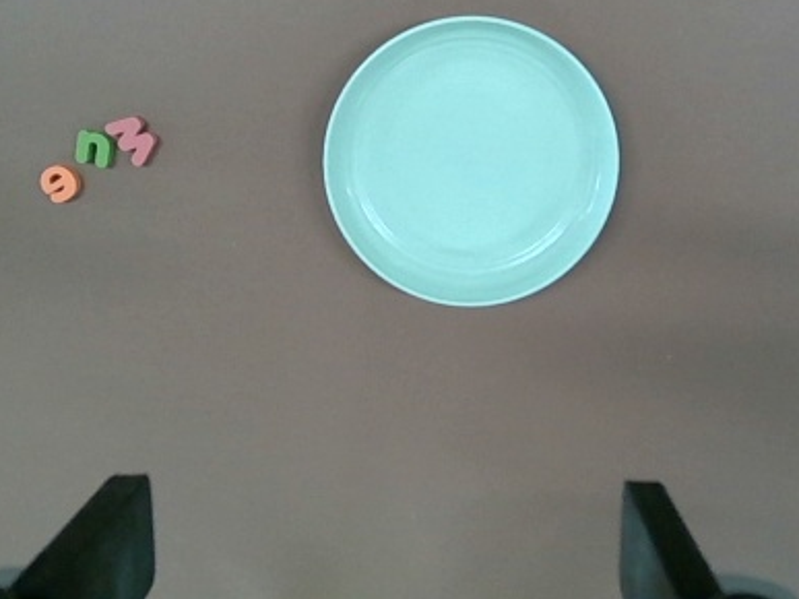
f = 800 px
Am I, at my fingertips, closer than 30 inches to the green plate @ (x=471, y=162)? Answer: Yes
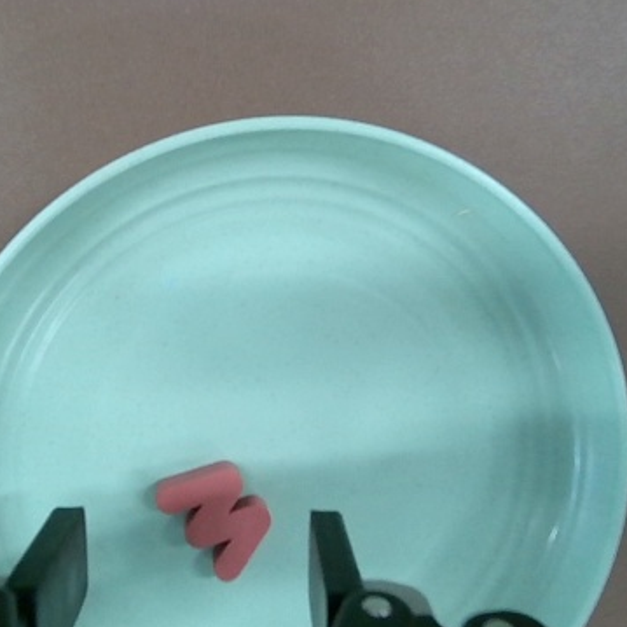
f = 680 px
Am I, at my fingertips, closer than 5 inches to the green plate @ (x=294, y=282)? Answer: Yes
